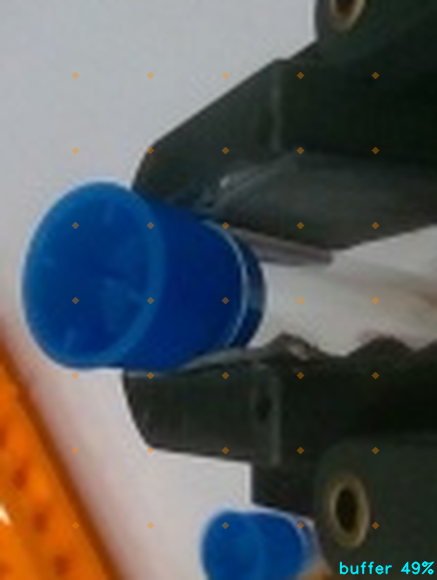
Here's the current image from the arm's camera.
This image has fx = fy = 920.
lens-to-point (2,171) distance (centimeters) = 43.1
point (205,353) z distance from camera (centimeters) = 8.1
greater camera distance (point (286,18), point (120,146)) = point (120,146)
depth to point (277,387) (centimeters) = 7.4
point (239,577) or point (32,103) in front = point (239,577)
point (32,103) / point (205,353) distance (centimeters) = 35.5
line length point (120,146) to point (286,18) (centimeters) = 9.0
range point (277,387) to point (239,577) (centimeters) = 10.6
